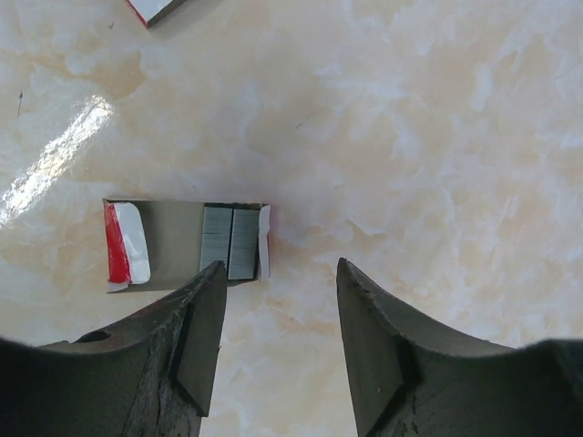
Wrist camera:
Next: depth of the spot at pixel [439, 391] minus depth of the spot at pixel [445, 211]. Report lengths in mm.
About -159 millimetres

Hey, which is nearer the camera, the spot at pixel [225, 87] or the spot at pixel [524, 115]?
The spot at pixel [225, 87]

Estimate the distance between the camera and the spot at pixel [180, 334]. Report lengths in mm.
About 81 millimetres

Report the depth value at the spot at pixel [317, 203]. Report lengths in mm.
About 184 millimetres

